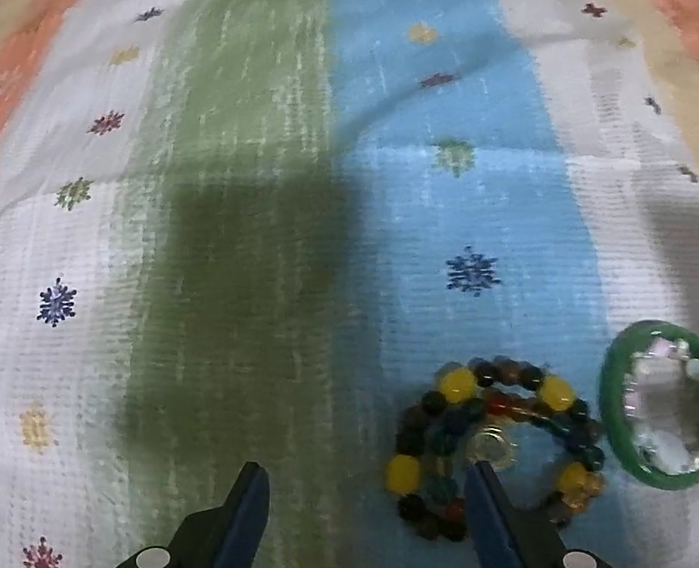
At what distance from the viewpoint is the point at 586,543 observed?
0.140 meters

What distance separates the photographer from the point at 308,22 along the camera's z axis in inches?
10.30

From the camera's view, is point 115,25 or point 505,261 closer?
point 505,261

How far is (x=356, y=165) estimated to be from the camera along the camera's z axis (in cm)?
21.0

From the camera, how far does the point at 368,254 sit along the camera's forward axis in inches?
7.56

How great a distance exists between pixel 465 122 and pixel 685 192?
5.14 inches

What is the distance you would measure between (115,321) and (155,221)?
50mm

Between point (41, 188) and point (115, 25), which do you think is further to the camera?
point (115, 25)

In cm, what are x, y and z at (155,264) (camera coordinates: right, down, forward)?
(-8.4, -1.1, 18.9)

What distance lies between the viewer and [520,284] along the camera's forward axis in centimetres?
18.5

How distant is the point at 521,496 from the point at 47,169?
28.5 centimetres

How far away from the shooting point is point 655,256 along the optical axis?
189 mm

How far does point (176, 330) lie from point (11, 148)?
191 mm

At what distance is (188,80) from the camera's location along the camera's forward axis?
241 mm

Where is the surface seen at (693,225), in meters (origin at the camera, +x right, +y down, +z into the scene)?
(0.181, -0.040, 0.196)

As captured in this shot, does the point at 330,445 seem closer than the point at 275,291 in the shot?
Yes

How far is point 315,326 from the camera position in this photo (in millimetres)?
178
